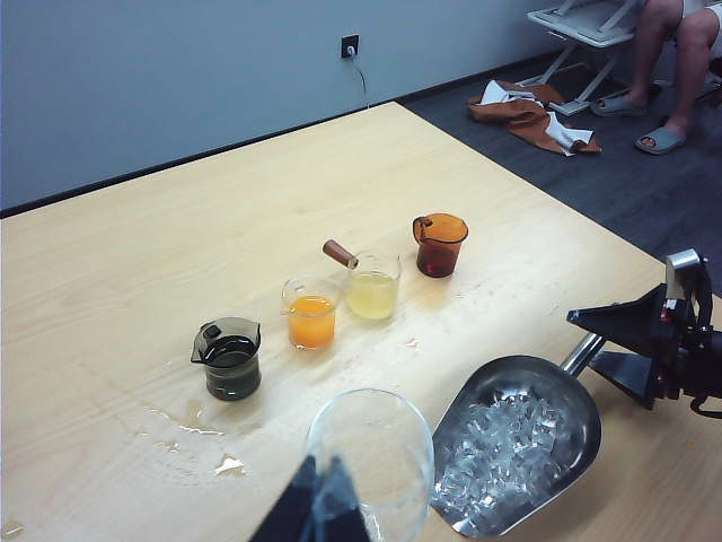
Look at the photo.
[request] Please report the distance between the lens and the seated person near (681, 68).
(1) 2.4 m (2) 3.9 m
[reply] 1
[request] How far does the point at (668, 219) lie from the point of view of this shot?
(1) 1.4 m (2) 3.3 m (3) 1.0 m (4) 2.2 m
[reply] 4
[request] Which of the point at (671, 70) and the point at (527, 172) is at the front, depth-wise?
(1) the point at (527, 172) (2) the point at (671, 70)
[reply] 1
